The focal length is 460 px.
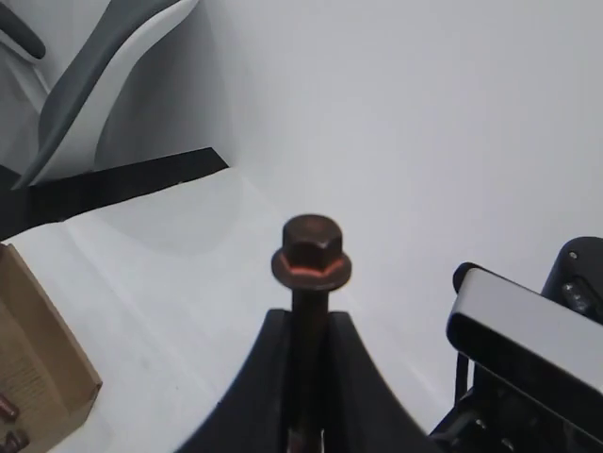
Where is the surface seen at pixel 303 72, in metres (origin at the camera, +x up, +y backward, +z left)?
(0.163, -0.565, -0.002)

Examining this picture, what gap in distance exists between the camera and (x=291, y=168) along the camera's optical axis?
60.1 cm

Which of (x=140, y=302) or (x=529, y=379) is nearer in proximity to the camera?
(x=529, y=379)

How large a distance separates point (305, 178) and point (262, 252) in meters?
0.108

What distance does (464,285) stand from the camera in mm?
195

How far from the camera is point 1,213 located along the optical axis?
459 mm

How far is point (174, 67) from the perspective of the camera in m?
0.678

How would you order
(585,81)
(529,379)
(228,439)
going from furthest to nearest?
(585,81)
(529,379)
(228,439)

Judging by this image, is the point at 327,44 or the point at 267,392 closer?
the point at 267,392

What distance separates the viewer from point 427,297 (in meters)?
0.530

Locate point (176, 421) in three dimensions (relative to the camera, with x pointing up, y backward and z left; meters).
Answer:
(-0.175, -0.384, 0.103)

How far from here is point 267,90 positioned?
23.60 inches

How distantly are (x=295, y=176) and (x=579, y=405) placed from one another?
465 mm

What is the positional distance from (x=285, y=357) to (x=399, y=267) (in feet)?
1.523

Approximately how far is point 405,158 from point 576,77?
0.172 m

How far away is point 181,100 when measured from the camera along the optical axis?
0.684 metres

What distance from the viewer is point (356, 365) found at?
0.092 m

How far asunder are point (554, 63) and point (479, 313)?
1.096 feet

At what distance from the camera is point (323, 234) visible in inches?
3.92

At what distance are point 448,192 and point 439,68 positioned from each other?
0.418 feet

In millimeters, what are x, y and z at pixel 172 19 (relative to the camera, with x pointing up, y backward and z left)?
(194, -487, 134)

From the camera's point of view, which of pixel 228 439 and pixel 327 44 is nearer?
pixel 228 439

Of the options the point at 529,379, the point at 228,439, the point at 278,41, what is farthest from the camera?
the point at 278,41
